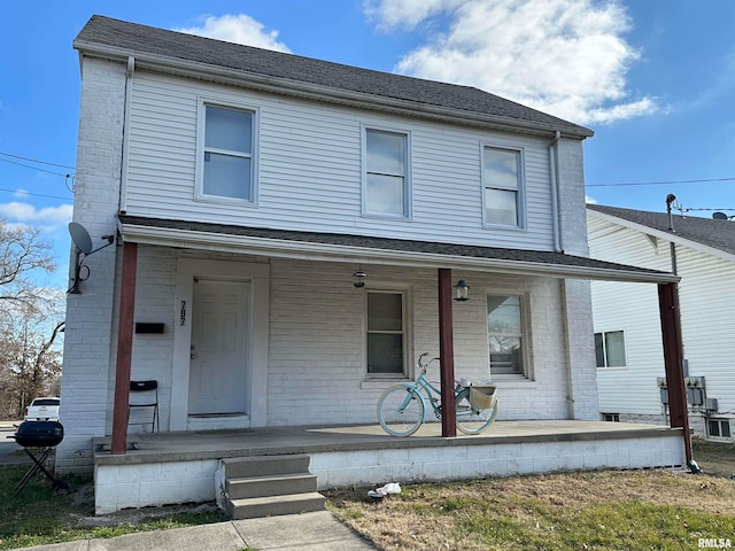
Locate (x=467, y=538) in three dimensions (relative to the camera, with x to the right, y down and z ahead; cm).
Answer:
(82, 215, 456)

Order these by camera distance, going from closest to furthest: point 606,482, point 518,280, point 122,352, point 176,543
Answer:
point 176,543
point 122,352
point 606,482
point 518,280

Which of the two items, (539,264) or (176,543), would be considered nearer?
(176,543)

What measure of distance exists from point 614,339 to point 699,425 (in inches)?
123

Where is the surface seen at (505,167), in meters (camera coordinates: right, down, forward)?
(2.48, -1.94, 10.00)

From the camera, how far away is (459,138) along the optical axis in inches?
380

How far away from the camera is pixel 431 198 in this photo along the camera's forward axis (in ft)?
30.5

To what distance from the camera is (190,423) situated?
298 inches

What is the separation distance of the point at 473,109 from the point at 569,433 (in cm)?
556

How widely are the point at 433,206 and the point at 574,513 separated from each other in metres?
5.31

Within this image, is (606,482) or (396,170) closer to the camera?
(606,482)

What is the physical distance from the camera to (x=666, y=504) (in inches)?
227

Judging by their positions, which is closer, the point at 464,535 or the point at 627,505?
the point at 464,535

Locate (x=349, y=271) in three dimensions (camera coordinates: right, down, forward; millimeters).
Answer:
(-282, -64, 8852)

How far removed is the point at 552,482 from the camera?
6660mm

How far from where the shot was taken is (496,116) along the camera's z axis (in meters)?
9.63

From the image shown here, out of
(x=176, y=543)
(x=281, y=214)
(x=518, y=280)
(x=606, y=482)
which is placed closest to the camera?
(x=176, y=543)

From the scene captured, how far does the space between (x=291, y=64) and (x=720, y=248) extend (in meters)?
10.4

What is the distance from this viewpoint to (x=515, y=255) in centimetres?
852

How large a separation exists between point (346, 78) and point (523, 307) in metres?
5.08

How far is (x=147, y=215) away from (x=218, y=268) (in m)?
1.19

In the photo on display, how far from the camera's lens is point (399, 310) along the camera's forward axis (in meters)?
9.22

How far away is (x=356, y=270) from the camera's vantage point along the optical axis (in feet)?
29.2
